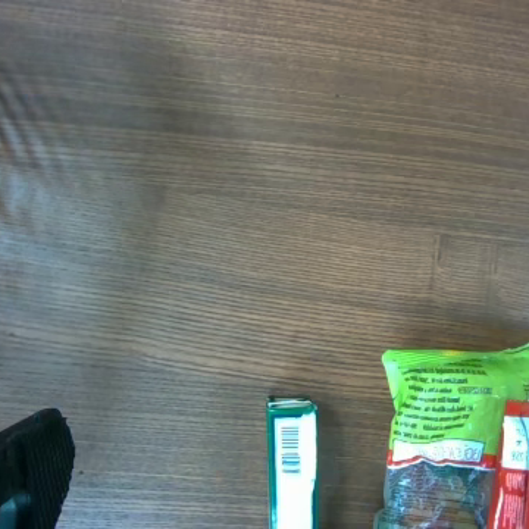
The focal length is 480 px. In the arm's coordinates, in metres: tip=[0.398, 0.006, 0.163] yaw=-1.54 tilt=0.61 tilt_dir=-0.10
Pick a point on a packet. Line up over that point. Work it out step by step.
Packet: pixel (451, 387)
Where the gripper would land: (279, 370)
Error right in the picture ≈ 0.086 m
Error up in the picture ≈ -0.006 m
Picture right, in the arm's axes = (cos(yaw), sin(yaw)) = (cos(-1.54), sin(-1.54)) = (0.031, -1.000)
Picture up, in the arm's axes = (-sin(yaw), cos(yaw)) = (1.000, 0.031)
Move = error right × picture right + error up × picture up = 0.086 × (0.031, -1.000) + (-0.006) × (1.000, 0.031) = (-0.003, -0.086) m
New position = tip + move = (0.398, 0.006) + (-0.003, -0.086) = (0.395, -0.080) m
Distance to move = √((-0.003)² + (-0.086)²) = 0.086 m
Lined up already (within 0.02 m)? 0.086 ≥ 0.02, so no
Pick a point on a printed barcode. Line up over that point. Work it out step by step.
Printed barcode: pixel (288, 431)
Where the gripper would land: (279, 370)
Error right in the picture ≈ 0.004 m
Error up in the picture ≈ -0.026 m
Picture right, in the arm's axes = (cos(yaw), sin(yaw)) = (cos(-1.54), sin(-1.54)) = (0.031, -1.000)
Picture up, in the arm's axes = (-sin(yaw), cos(yaw)) = (1.000, 0.031)
Move = error right × picture right + error up × picture up = 0.004 × (0.031, -1.000) + (-0.026) × (1.000, 0.031) = (-0.026, -0.005) m
New position = tip + move = (0.398, 0.006) + (-0.026, -0.005) = (0.372, 0.001) m
Distance to move = √((-0.026)² + (-0.005)²) = 0.026 m
Lined up already (within 0.02 m)? 0.026 ≥ 0.02, so no
